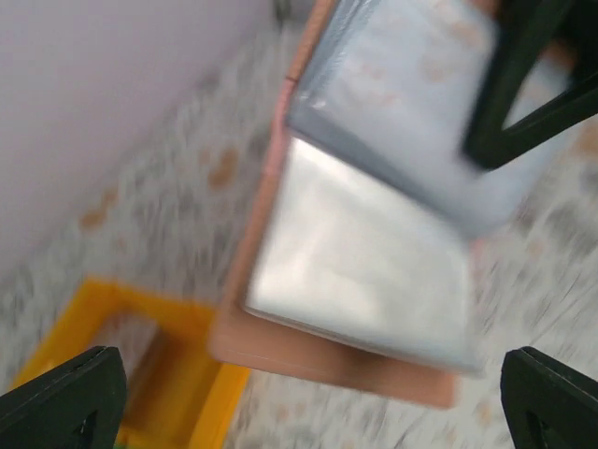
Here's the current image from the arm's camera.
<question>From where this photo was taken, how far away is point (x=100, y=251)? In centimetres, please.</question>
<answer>51.9 cm</answer>
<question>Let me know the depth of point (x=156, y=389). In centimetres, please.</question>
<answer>40.3 cm</answer>
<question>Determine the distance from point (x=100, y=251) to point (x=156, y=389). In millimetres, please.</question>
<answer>207 mm</answer>
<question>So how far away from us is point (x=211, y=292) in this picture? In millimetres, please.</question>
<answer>462 mm</answer>
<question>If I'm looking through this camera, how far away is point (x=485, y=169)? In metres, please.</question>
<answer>0.152 m</answer>
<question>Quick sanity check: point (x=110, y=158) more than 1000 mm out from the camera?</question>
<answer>nope</answer>
